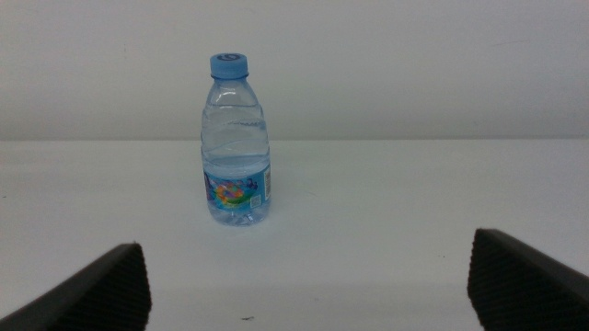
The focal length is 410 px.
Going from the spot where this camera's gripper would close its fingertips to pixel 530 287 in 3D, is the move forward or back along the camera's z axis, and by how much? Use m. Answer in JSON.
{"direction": "back", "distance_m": 0.026}

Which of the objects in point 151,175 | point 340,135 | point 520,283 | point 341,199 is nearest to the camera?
point 520,283

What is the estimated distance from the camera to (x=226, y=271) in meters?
0.370

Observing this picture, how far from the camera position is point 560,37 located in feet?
1.892

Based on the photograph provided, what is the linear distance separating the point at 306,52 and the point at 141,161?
26.8cm

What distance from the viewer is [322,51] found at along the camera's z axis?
58.4 centimetres

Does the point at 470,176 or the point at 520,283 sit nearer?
the point at 520,283

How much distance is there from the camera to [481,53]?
1.930ft

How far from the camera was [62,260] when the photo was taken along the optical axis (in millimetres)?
378

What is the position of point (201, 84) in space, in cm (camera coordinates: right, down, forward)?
(-12.6, -12.1, 60.6)

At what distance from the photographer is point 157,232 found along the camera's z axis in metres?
0.417

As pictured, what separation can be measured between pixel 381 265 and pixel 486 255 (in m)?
0.280

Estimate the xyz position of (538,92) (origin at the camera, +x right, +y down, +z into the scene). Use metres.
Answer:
(0.371, -0.111, 0.617)

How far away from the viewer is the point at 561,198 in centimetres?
47.9

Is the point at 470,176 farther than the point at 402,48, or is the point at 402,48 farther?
the point at 402,48

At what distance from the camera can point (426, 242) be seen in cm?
41.2

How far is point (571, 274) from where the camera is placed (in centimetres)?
9.0

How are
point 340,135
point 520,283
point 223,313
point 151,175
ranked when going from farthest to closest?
point 340,135
point 151,175
point 223,313
point 520,283

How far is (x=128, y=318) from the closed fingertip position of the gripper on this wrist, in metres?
0.051

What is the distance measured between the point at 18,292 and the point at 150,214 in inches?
5.33

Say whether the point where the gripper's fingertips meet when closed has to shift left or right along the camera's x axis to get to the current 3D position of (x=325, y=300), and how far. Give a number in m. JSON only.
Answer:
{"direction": "right", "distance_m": 0.024}

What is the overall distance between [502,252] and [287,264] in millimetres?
288

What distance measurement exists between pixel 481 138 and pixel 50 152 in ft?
2.072

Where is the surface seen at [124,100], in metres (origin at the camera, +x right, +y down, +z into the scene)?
(-0.241, -0.099, 0.616)

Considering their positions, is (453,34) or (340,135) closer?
(453,34)

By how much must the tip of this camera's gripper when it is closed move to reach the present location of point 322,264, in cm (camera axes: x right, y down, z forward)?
(2.4, 5.7, 26.2)

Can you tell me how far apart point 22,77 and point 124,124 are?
151 mm
